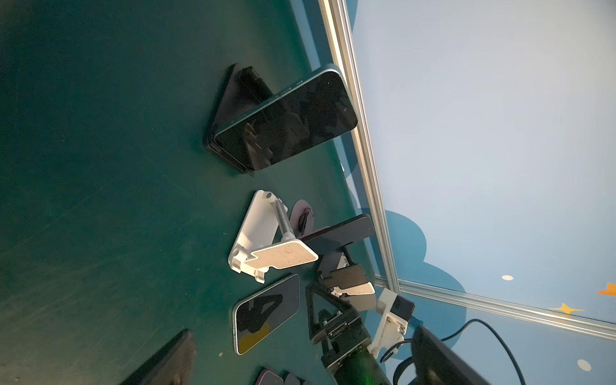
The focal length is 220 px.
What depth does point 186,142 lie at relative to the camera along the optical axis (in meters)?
0.23

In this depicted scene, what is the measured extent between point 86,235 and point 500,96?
553 millimetres

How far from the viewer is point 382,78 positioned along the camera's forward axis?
39.6 cm

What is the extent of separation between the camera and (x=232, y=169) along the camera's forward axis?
0.913 feet

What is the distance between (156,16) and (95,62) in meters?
0.07

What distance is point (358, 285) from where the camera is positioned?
0.48m

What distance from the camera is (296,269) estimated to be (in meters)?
0.41

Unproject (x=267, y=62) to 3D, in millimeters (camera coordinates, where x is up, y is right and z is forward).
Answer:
(207, -54, 320)

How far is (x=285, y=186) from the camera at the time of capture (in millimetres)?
370

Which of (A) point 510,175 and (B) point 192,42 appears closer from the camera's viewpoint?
(B) point 192,42

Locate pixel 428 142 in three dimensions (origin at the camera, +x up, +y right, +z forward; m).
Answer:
(0.133, 0.258, 0.445)

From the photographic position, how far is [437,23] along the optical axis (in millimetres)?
318

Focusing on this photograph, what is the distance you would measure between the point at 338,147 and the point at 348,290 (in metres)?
0.32

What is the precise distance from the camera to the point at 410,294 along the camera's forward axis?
2.762 ft

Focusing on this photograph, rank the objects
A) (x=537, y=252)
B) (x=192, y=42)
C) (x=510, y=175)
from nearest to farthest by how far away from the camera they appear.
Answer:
(x=192, y=42), (x=510, y=175), (x=537, y=252)

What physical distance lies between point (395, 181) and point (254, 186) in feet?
1.26

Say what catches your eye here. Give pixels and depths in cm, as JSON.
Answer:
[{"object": "black stand", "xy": [233, 99], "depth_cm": 26.4}, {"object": "dark phone", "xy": [283, 123], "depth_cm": 21.4}]

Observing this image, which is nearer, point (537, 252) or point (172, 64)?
point (172, 64)
